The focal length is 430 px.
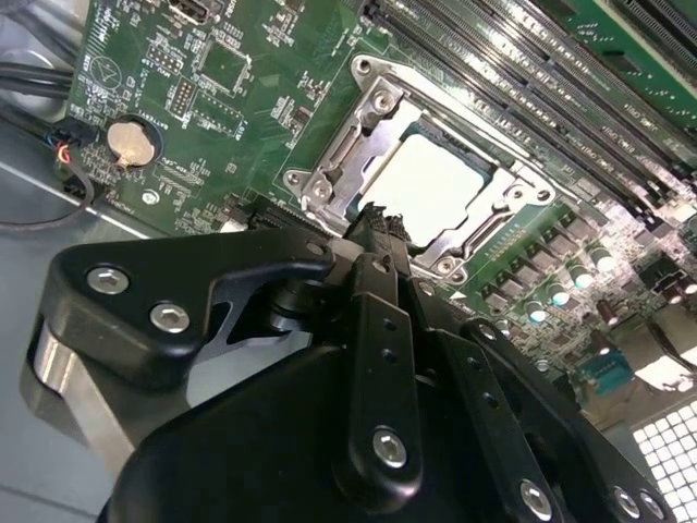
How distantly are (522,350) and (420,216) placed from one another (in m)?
0.111

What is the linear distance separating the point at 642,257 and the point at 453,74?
0.419 feet

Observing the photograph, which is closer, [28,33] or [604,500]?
[604,500]

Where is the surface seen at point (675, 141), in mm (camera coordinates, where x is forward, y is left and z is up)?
(166, -128, 46)

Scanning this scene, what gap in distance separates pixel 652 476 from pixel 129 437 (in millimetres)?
240

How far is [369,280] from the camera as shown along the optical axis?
0.366 feet

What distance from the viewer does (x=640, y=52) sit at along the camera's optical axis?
0.414 ft

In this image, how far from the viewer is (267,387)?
71mm

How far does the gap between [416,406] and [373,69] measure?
5.15 inches

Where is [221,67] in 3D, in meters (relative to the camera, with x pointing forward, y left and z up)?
(0.166, 0.048, 0.075)

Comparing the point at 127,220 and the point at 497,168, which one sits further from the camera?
the point at 127,220

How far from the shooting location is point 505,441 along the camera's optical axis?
73mm

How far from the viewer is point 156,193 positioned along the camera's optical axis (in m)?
0.202

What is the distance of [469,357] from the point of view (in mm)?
95

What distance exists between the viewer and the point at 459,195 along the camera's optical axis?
0.182 meters

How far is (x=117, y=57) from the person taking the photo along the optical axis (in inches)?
6.59

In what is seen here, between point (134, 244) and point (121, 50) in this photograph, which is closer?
point (134, 244)
